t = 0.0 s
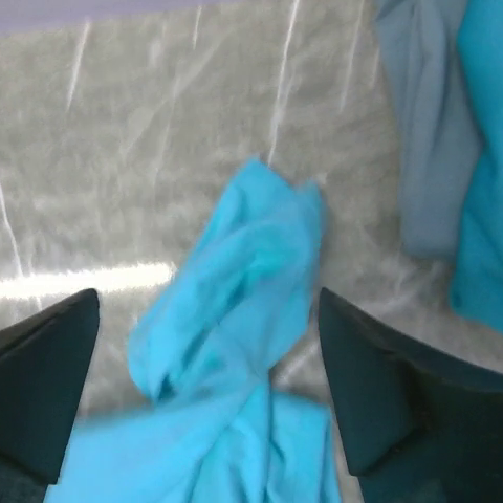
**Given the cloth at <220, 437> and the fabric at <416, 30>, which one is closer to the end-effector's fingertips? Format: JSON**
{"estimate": "cloth"}

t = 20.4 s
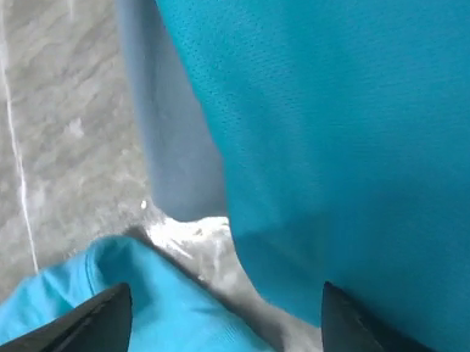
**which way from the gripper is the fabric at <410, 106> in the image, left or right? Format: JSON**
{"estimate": "right"}

